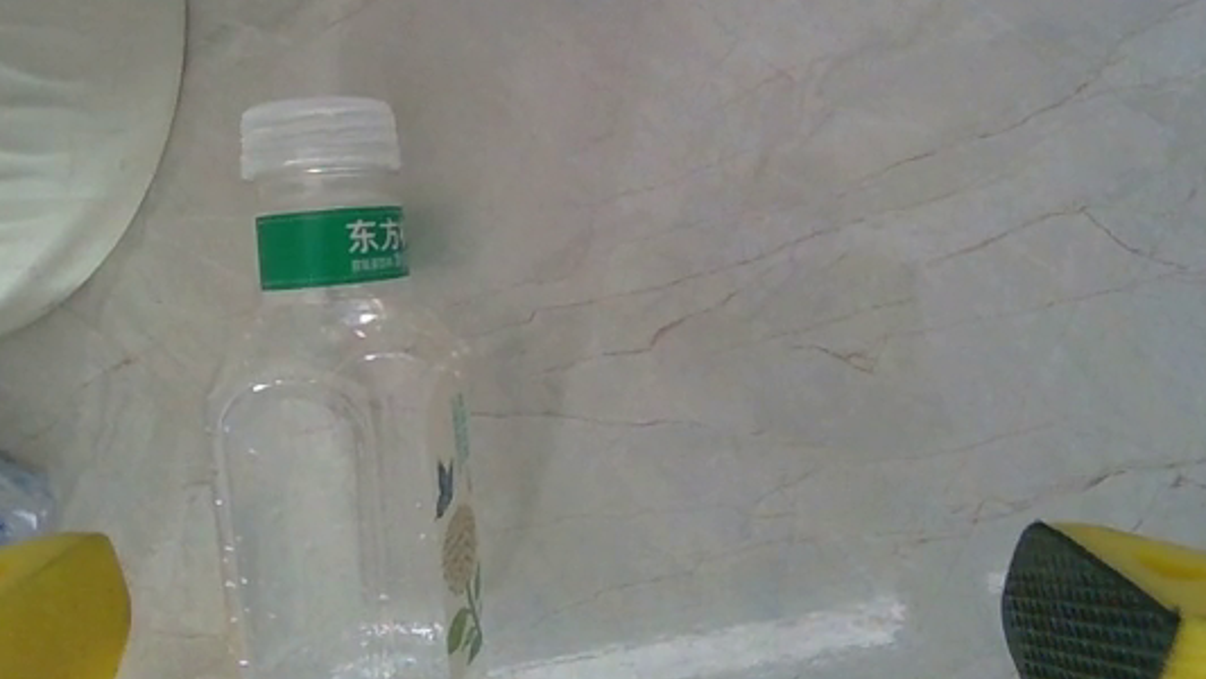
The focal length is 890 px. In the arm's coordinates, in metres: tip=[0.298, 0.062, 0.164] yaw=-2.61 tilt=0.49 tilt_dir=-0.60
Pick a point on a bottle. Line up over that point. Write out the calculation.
Bottle: pixel (338, 406)
Where the gripper would land: (687, 359)
Error right in the image ~ -0.076 m
Error up in the image ~ -0.004 m
Image right, in the arm's axes = (cos(yaw), sin(yaw)) = (cos(-2.61), sin(-2.61)) = (-0.862, -0.507)
Image up, in the arm's axes = (-sin(yaw), cos(yaw)) = (0.507, -0.862)
Move = error right * image right + error up * image up = -0.076 * (-0.862, -0.507) + (-0.004) * (0.507, -0.862) = (0.063, 0.042) m
Goal = tip + move = (0.298, 0.062) + (0.063, 0.042) = (0.361, 0.104) m
Length of the move = sqrt(0.063**2 + 0.042**2) = 0.076 m
Already lined up (within 0.02 m)? 0.076 >= 0.02, so no
